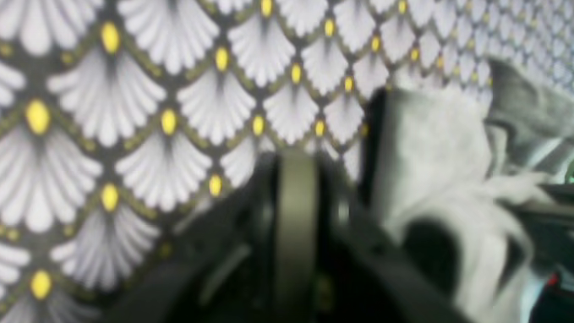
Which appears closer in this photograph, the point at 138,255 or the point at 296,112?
the point at 138,255

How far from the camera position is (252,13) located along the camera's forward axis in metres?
0.158

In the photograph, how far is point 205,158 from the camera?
148 mm

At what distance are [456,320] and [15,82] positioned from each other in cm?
10.2

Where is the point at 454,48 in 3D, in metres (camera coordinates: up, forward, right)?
(0.070, 0.298, 0.105)

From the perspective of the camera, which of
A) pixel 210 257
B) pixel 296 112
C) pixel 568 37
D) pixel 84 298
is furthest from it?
pixel 568 37

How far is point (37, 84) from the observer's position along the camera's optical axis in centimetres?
10.7

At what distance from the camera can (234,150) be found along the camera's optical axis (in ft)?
0.520

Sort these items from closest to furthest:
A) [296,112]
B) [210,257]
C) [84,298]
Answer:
[210,257] < [84,298] < [296,112]

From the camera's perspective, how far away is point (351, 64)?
0.691 feet

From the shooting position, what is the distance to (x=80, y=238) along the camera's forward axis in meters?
0.118

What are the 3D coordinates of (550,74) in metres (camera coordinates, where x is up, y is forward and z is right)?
(0.098, 0.540, 0.303)

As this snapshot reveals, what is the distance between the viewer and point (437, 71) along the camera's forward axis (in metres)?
0.284

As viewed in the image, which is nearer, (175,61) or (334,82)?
(175,61)

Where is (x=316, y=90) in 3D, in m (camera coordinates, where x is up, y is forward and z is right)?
(0.028, 0.192, 0.012)

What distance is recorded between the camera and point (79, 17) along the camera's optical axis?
0.113 metres

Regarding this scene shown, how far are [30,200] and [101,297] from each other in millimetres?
33

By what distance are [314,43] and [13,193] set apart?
0.401ft

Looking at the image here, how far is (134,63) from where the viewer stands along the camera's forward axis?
4.93 inches

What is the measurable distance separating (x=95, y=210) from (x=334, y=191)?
0.064 metres

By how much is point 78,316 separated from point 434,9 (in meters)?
0.237

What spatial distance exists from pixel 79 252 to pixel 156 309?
2.28 inches
